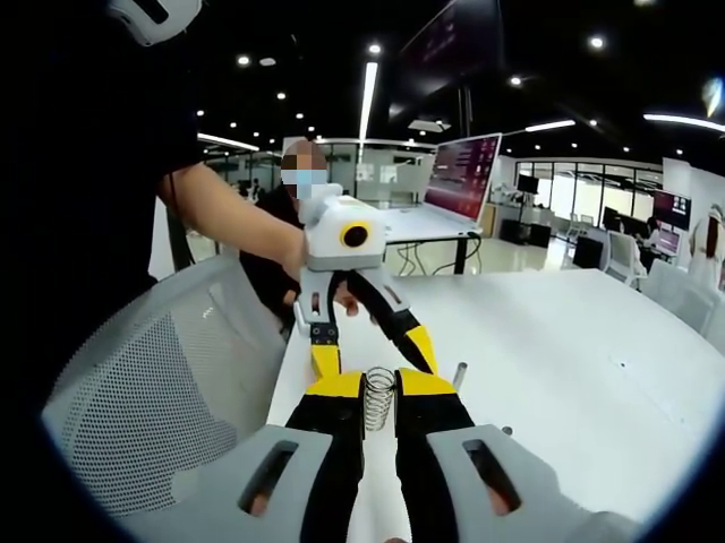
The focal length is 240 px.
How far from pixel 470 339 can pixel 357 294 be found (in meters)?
0.252

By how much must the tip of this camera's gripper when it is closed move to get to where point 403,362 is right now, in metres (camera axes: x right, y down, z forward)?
(0.042, 0.081, 0.206)

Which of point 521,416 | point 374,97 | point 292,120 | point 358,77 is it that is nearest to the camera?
point 521,416

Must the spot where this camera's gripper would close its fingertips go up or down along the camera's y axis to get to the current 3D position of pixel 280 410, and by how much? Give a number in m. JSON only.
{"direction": "down", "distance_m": 0.109}

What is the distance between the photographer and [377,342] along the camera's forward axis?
0.377m

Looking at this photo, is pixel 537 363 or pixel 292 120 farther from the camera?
pixel 292 120

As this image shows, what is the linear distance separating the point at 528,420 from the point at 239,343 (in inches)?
14.90

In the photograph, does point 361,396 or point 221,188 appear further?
point 221,188

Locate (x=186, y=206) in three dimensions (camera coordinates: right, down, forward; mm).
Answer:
(-267, -85, 260)

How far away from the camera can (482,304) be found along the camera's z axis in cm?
49.9

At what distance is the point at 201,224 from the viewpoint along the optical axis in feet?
0.887

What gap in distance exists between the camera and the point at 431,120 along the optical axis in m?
4.583

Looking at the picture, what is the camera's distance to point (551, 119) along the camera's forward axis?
2988 mm

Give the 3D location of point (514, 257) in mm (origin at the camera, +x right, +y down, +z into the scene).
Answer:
(2425, -146, 3596)

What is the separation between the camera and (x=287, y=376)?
289 millimetres

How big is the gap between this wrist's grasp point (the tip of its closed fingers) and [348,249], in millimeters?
119

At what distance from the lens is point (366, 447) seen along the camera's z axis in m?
0.196

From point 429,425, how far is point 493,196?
5.847 metres

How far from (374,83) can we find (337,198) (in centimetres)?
386.6

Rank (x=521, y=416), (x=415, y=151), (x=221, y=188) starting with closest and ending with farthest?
(x=521, y=416), (x=221, y=188), (x=415, y=151)

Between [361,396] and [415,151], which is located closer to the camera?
[361,396]

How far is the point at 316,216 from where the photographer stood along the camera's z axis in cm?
20.6

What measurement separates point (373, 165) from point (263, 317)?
18.436 ft

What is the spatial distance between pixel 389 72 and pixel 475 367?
12.749 feet

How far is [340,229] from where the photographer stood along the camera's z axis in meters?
0.200

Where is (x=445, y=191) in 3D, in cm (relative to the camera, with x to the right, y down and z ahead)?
(21.5, -21.9, 66.4)

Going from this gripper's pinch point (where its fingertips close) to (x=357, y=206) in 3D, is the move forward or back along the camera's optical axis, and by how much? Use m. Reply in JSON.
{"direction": "forward", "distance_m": 0.079}
